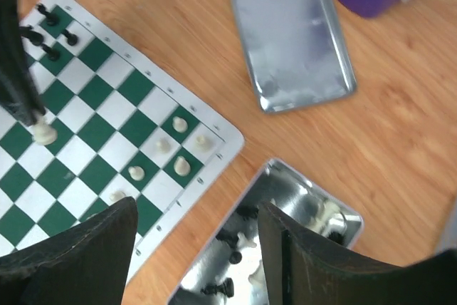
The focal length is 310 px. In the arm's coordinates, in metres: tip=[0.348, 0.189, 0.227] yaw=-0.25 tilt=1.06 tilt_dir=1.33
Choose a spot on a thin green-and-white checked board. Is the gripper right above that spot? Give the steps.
Thin green-and-white checked board: at (4, 190)
Spot straight below the gripper: (210, 217)
Offset right in the image ≈ -0.254 m
Offset up in the image ≈ 0.033 m
Image right, in the arm's axes = (cos(yaw), sin(yaw)) = (cos(-0.25), sin(-0.25)) = (0.969, -0.247)
Image up, in the arm's axes = (-sin(yaw), cos(yaw)) = (0.247, 0.969)
Move = offset right × image right + offset up × image up = -0.254 × (0.969, -0.247) + 0.033 × (0.247, 0.969) = (-0.238, 0.095) m
Target = tip + move = (0.348, 0.189) + (-0.238, 0.095) = (0.110, 0.284) m
Length of the move = √((-0.238)² + 0.095²) = 0.256 m
Lined up (within 0.02 m)? 0.256 ≥ 0.02, so no
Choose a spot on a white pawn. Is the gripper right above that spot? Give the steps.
White pawn: at (134, 170)
Spot straight below the gripper: (210, 217)
Offset right in the image ≈ -0.088 m
Offset up in the image ≈ 0.055 m
Image right, in the arm's axes = (cos(yaw), sin(yaw)) = (cos(-0.25), sin(-0.25)) = (0.969, -0.247)
Image up, in the arm's axes = (-sin(yaw), cos(yaw)) = (0.247, 0.969)
Move = offset right × image right + offset up × image up = -0.088 × (0.969, -0.247) + 0.055 × (0.247, 0.969) = (-0.072, 0.075) m
Target = tip + move = (0.348, 0.189) + (-0.072, 0.075) = (0.276, 0.264) m
Length of the move = √((-0.072)² + 0.075²) = 0.104 m
Lined up (within 0.02 m)? 0.104 ≥ 0.02, so no
